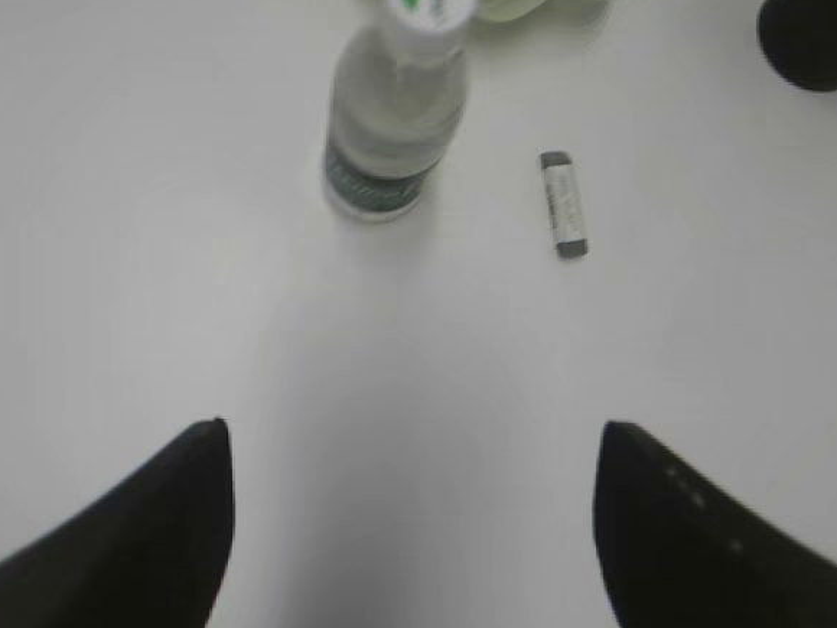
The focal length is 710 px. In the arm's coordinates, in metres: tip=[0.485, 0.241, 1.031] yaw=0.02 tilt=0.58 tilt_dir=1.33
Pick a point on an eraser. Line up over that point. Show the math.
Eraser: at (562, 204)
Going straight down, the gripper lands at: (318, 444)
Gap right in the image: about 0.134 m
Gap up in the image: about 0.134 m
Image right, in the arm's axes = (cos(yaw), sin(yaw)) = (cos(0.02), sin(0.02)) = (1.000, 0.020)
Image up, in the arm's axes = (-sin(yaw), cos(yaw)) = (-0.020, 1.000)
Move = gap right * image right + gap up * image up = 0.134 * (1.000, 0.020) + 0.134 * (-0.020, 1.000) = (0.131, 0.137) m
Target = tip + move = (0.485, 0.241) + (0.131, 0.137) = (0.616, 0.378) m
Length of the move = sqrt(0.131^2 + 0.137^2) = 0.190 m
Lined up already (within 0.02 m)? 0.190 >= 0.02, so no
